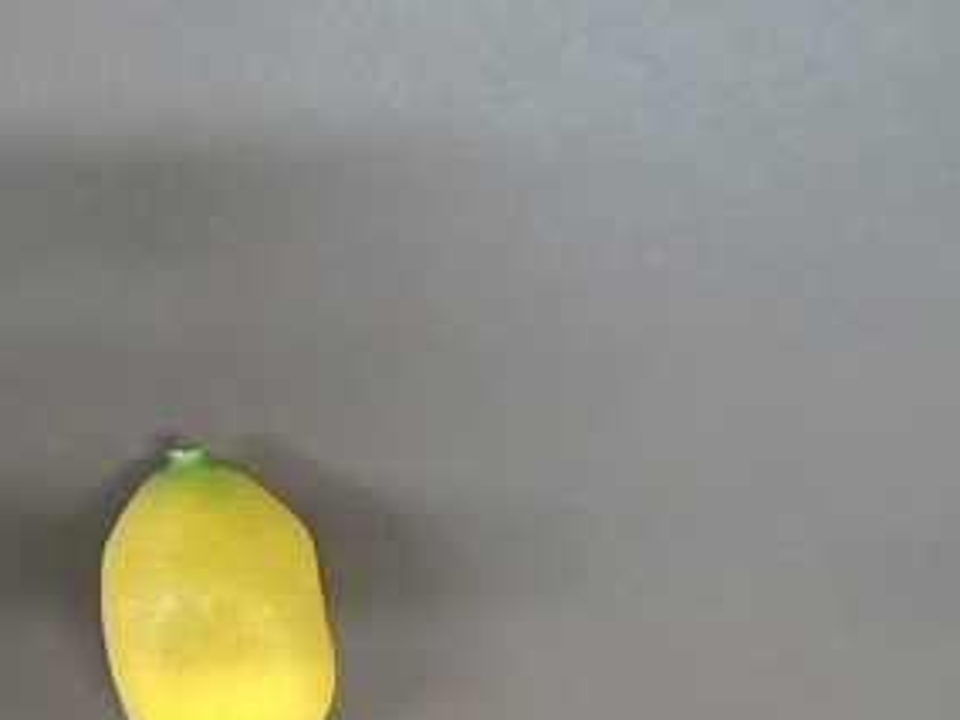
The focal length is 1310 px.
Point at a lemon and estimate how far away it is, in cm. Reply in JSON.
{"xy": [218, 620], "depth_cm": 33.2}
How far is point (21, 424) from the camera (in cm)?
37.1
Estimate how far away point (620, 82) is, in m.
0.343
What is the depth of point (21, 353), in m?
0.365
